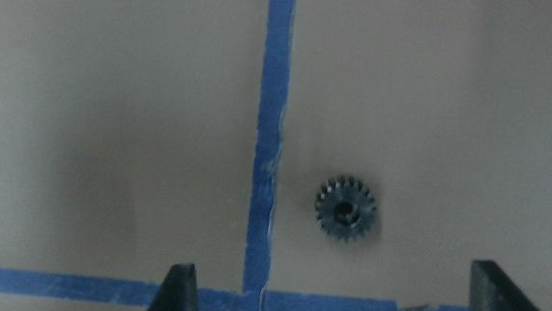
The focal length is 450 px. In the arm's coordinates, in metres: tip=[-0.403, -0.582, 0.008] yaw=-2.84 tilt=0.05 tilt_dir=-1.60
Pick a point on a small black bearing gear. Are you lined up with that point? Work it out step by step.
Small black bearing gear: pixel (345, 205)
Going straight down, the gripper lands at: (327, 259)
Gap right in the picture ≈ 0.007 m
Gap up in the picture ≈ 0.022 m
Picture right, in the arm's axes = (cos(yaw), sin(yaw)) = (cos(-2.84), sin(-2.84)) = (-0.955, -0.297)
Picture up, in the arm's axes = (-sin(yaw), cos(yaw)) = (0.297, -0.955)
Move = gap right × picture right + gap up × picture up = 0.007 × (-0.955, -0.297) + 0.022 × (0.297, -0.955) = (0.000, -0.023) m
New position = tip + move = (-0.403, -0.582) + (0.000, -0.023) = (-0.403, -0.605) m
Length of the move = √(0.000² + (-0.023)²) = 0.023 m
Lined up (within 0.02 m)? 0.023 ≥ 0.02, so no
